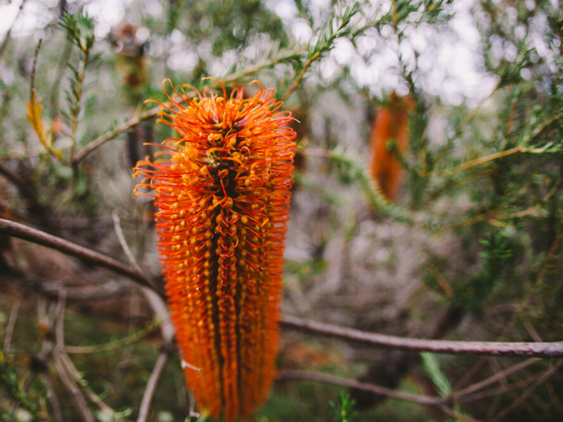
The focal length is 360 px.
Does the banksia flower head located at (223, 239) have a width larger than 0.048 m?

yes

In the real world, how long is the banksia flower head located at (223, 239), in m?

around 0.17 m

